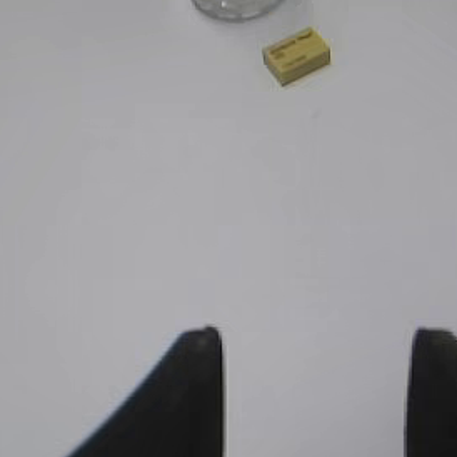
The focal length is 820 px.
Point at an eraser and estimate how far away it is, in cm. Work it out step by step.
Position in the image: (292, 57)
Endpoints: (270, 69), (324, 42)
Size in pixels = √((324 - 270)² + (69 - 42)²) = 60 px
Actual size ≈ 3.3 cm
Distance = focal length × actual size / size in pixels = 820 × 3.3 / 60 = 45.1 cm
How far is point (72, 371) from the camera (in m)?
0.353
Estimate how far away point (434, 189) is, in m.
0.403
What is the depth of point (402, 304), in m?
0.367
